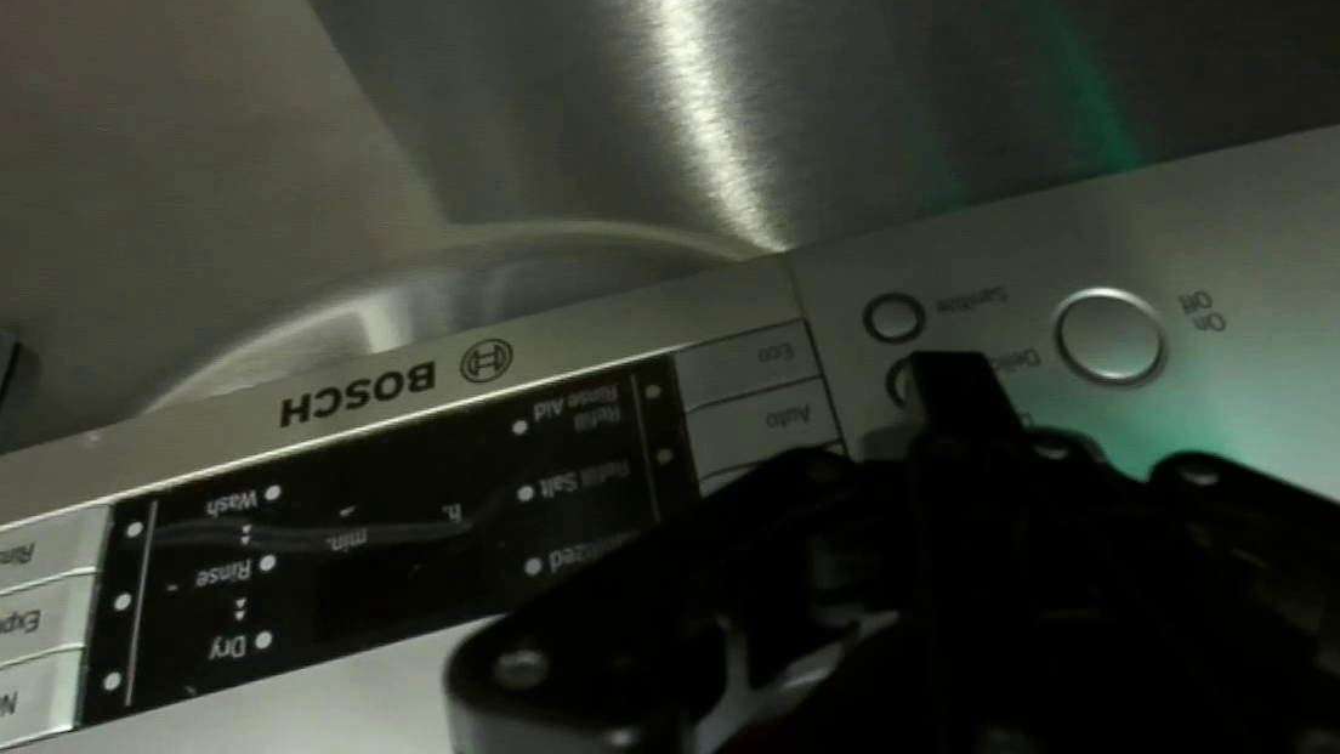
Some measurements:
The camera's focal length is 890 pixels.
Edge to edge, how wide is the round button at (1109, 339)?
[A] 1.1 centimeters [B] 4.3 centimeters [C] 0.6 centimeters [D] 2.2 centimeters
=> [D]
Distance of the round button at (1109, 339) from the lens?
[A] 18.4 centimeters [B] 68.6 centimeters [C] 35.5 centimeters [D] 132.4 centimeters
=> [A]
